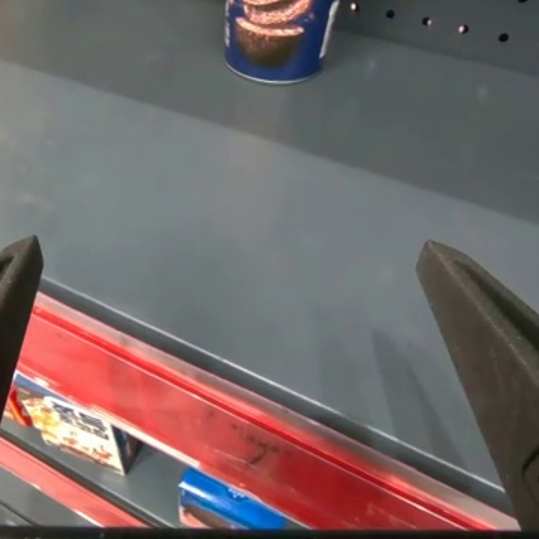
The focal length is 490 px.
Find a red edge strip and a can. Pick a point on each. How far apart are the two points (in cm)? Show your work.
Red edge strip: at (331, 484), depth ≈ 18.4 cm
Can: at (276, 29), depth ≈ 29.6 cm
Difference across the image ≈ 22.6 cm
Depth difference = 29.6 - 18.4 = 11.2 cm
Distance = sqrt(difference across the image^2 + depth difference^2) = sqrt(22.6^2 + 11.2^2) = 25.2 cm
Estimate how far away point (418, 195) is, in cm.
26.3
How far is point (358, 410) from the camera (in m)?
0.191
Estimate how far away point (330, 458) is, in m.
0.179
